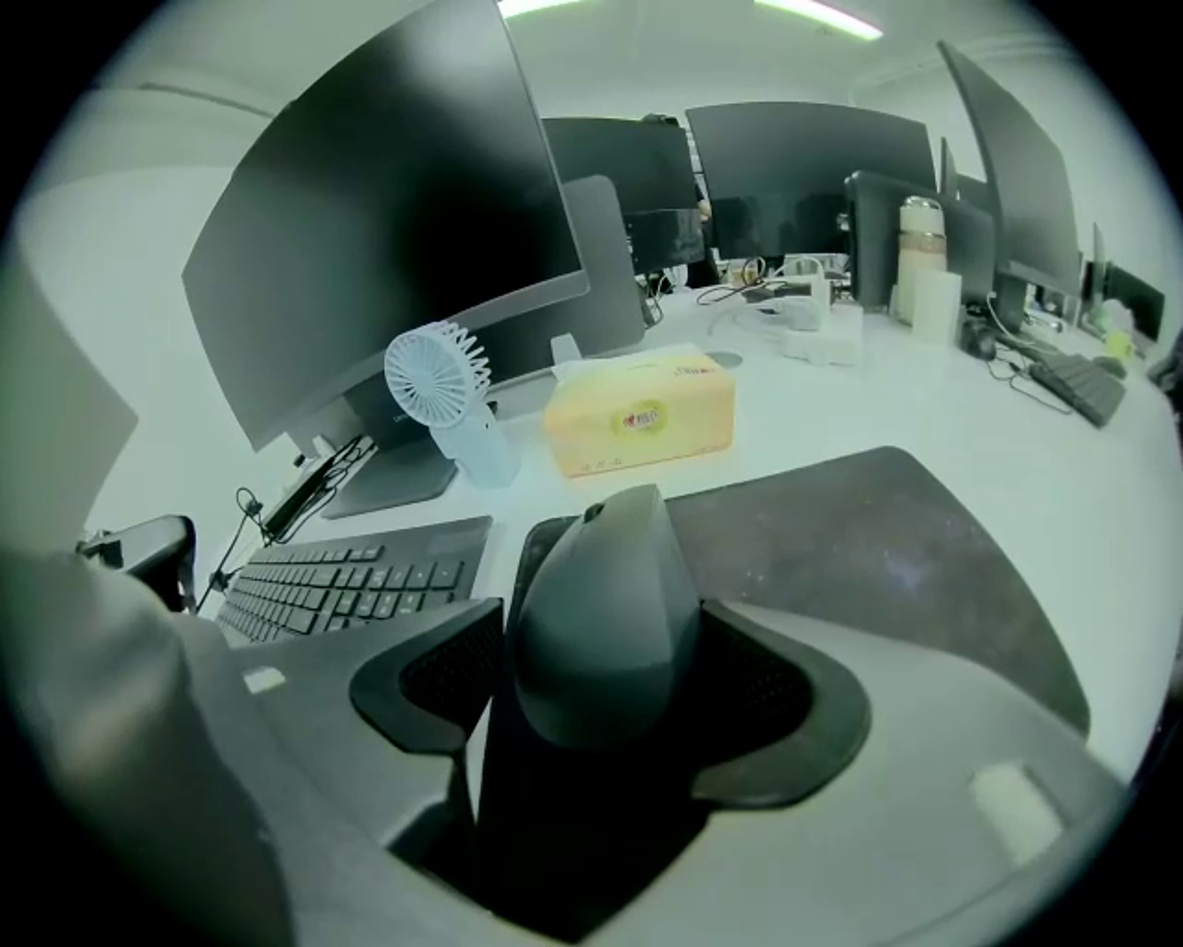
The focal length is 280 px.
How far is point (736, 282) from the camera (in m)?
0.631
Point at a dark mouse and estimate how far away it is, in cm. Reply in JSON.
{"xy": [605, 637], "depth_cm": 7.7}
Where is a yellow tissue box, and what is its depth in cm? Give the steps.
Pixel: (634, 413)
Edge pixels: (544, 428), (733, 393)
Size in the image = √((733 − 544)² + (428 − 393)²) = 192 px
True size ≈ 11.8 cm
Depth = focal length × true size / size in the image = 280 × 11.8 / 192 = 17.2 cm
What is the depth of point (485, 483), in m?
0.215
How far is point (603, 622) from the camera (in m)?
0.079
